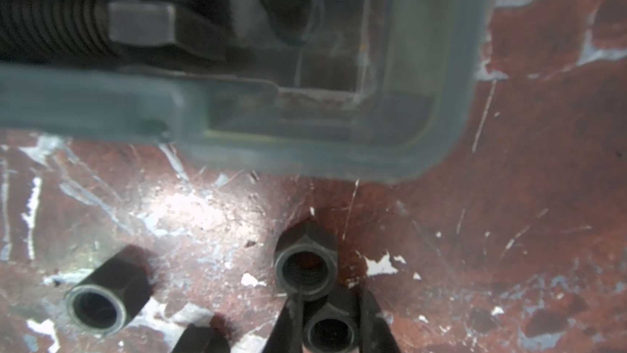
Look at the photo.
estimated width of the dark hex nut at (306, 246) (mm): 21
the dark hex nut at (306, 246) depth (mm): 81
sensor-to-black hex nut at (107, 299) distance (mm): 90
